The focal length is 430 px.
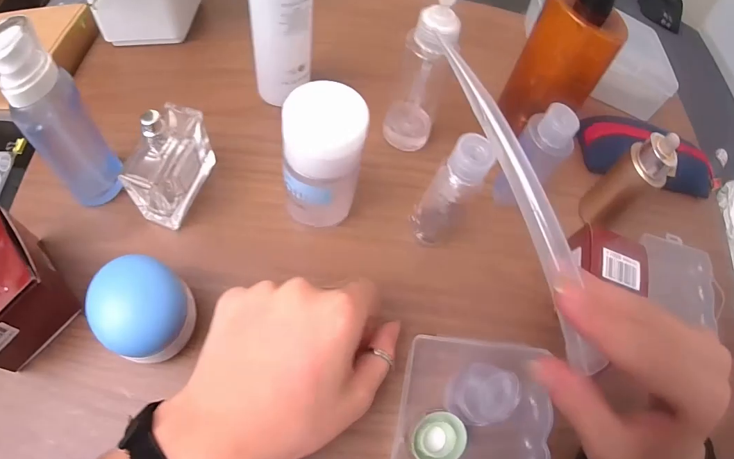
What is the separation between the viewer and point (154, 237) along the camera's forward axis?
0.283 m

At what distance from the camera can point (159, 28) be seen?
0.328m

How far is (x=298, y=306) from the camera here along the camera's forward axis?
0.619ft

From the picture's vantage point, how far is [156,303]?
0.710 ft

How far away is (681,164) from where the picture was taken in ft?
1.209

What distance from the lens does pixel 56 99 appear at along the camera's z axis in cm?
19.8

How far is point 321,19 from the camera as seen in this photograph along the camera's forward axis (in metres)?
0.376

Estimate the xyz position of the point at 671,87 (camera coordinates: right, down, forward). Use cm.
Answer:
(34.5, -14.8, 36.2)

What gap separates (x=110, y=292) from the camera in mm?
209

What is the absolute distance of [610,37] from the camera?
0.848 ft
